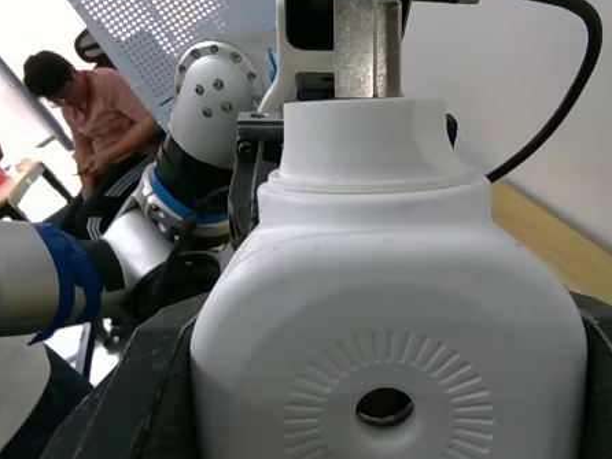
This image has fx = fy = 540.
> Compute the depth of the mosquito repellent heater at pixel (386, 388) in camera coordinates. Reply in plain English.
3.0 inches.
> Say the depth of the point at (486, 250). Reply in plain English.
It's roughly 2.8 inches from the lens.
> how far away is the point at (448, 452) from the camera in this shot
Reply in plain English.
2.9 inches.
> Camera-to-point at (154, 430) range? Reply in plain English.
Roughly 2.4 inches.
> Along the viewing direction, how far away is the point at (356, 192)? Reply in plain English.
3.0 inches from the camera.
